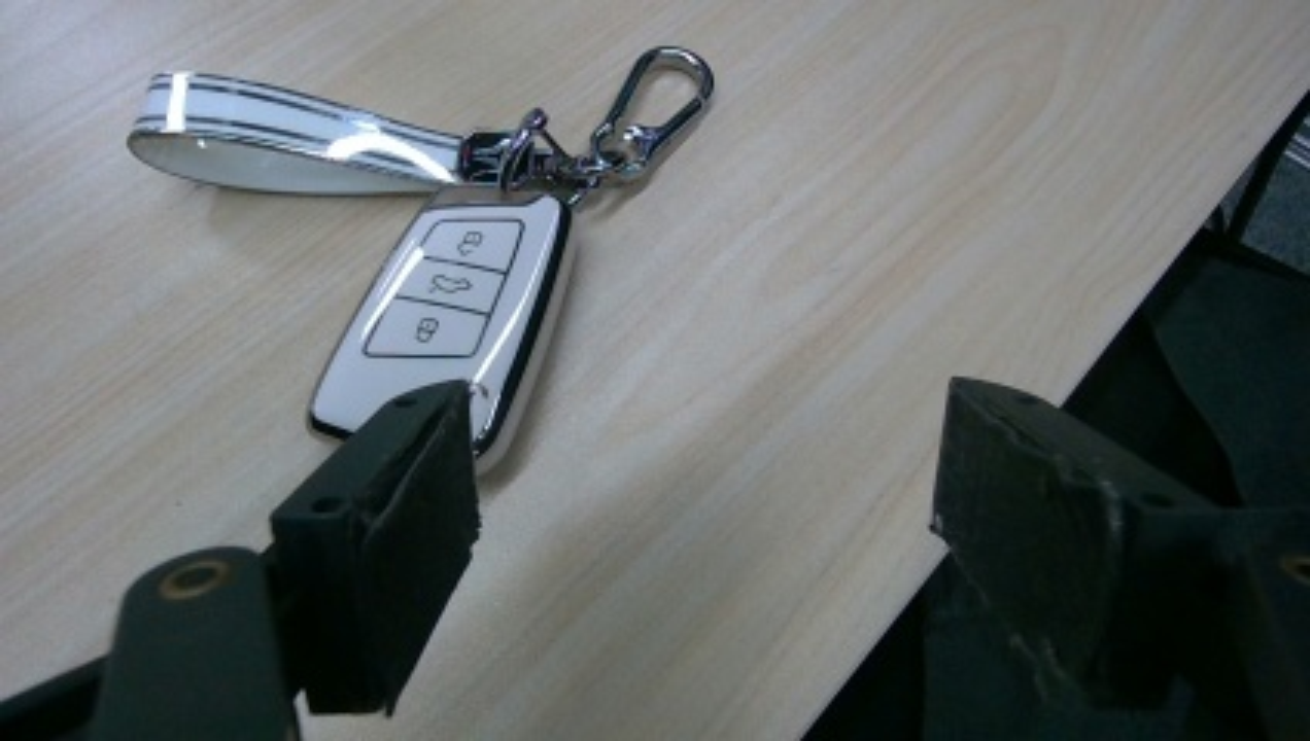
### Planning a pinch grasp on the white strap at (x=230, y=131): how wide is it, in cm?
Just about 2.1cm.

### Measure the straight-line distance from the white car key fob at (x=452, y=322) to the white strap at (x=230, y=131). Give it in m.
Somewhere around 0.068m.

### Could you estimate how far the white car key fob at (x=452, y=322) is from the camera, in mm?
Somewhere near 132mm.

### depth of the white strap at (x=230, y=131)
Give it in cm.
I'd estimate 14.4cm.

